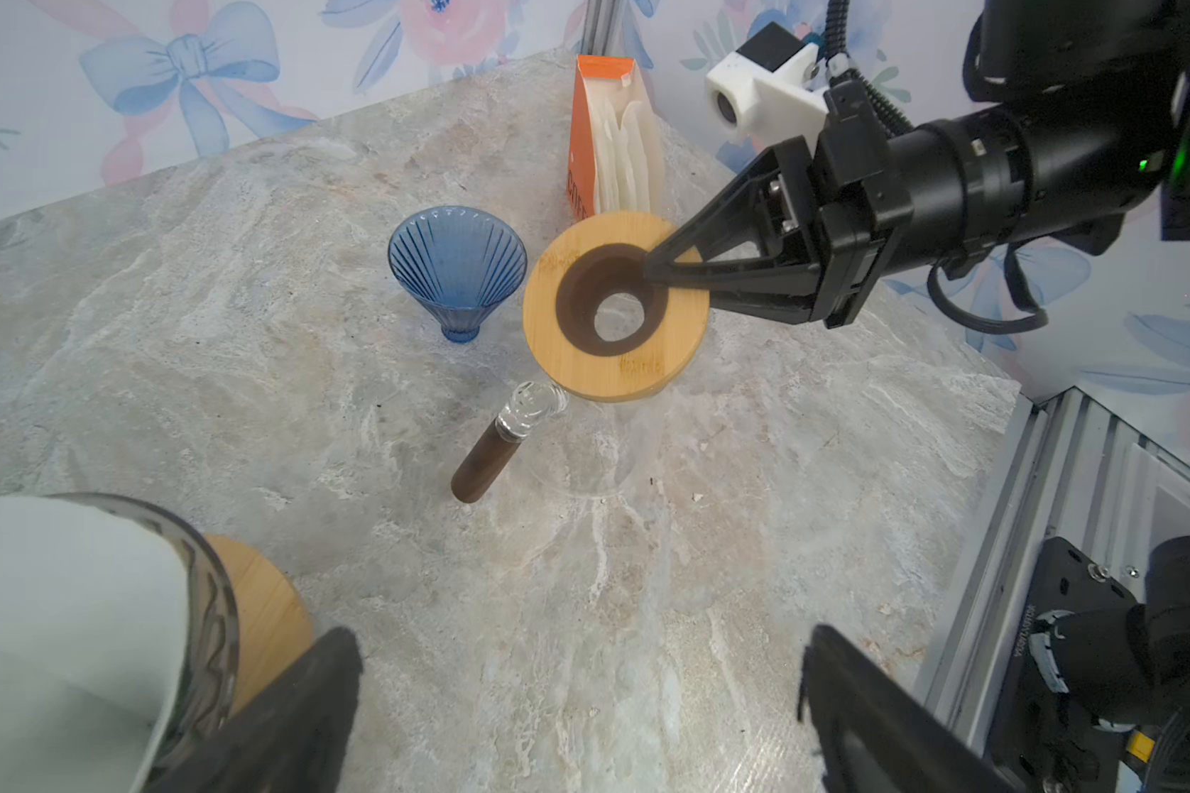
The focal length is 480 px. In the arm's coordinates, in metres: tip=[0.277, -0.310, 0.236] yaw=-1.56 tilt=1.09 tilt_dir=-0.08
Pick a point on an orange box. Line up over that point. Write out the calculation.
Orange box: at (581, 140)
Spot straight below the gripper: (512, 709)
Error right in the image ≈ 0.025 m
Error up in the image ≈ 0.407 m
Image right, in the arm's axes = (cos(yaw), sin(yaw)) = (cos(-1.56), sin(-1.56)) = (0.011, -1.000)
Image up, in the arm's axes = (-sin(yaw), cos(yaw)) = (1.000, 0.011)
Move = error right · image right + error up · image up = 0.025 · (0.011, -1.000) + 0.407 · (1.000, 0.011) = (0.407, -0.021) m
Target = tip + move = (0.277, -0.310) + (0.407, -0.021) = (0.684, -0.331) m
Length of the move = √(0.407² + (-0.021)²) = 0.408 m
Lined up already (within 0.02 m)? 0.408 ≥ 0.02, so no
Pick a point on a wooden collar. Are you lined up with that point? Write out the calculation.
Wooden collar: at (620, 376)
Spot straight below the gripper: (512, 709)
Error right in the image ≈ 0.035 m
Error up in the image ≈ 0.125 m
Image right, in the arm's axes = (cos(yaw), sin(yaw)) = (cos(-1.56), sin(-1.56)) = (0.011, -1.000)
Image up, in the arm's axes = (-sin(yaw), cos(yaw)) = (1.000, 0.011)
Move = error right · image right + error up · image up = 0.035 · (0.011, -1.000) + 0.125 · (1.000, 0.011) = (0.125, -0.034) m
Target = tip + move = (0.277, -0.310) + (0.125, -0.034) = (0.402, -0.344) m
Length of the move = √(0.125² + (-0.034)²) = 0.130 m
Lined up (within 0.02 m)? 0.130 ≥ 0.02, so no
